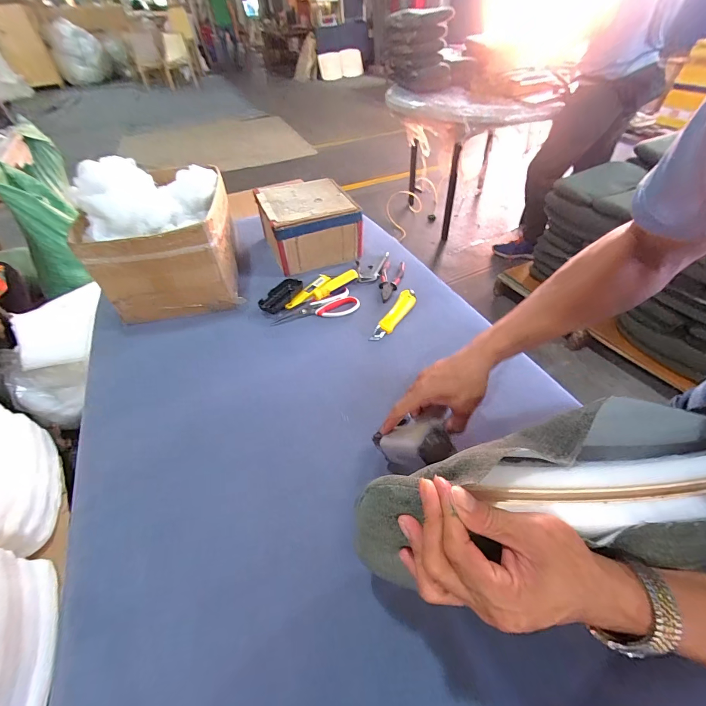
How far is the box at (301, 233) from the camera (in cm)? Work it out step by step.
Opposite edges: (264, 235), (361, 210)
Real size parallel to the image plane ≈ 25.5 cm
Size in the image = √((361 - 264)² + (235 - 210)²) = 100 px
Focal length ≈ 340 px
Distance from the camera = focal length · real size / size in the image = 340 · 25.5 / 100 = 86.7 cm
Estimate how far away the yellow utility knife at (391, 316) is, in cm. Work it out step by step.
Opposite edges: (413, 290), (377, 340)
Real size parallel to the image plane ≈ 12.9 cm
Size in the image = √((413 - 377)² + (340 - 290)²) = 62 px
Distance from the camera = focal length · real size / size in the image = 340 · 12.9 / 62 = 70.7 cm
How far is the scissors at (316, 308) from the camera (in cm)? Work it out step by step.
Opposite edges: (272, 324), (349, 292)
Real size parallel to the image plane ≈ 17.8 cm
Size in the image = √((349 - 272)² + (324 - 292)²) = 83 px
Distance from the camera = focal length · real size / size in the image = 340 · 17.8 / 83 = 72.9 cm
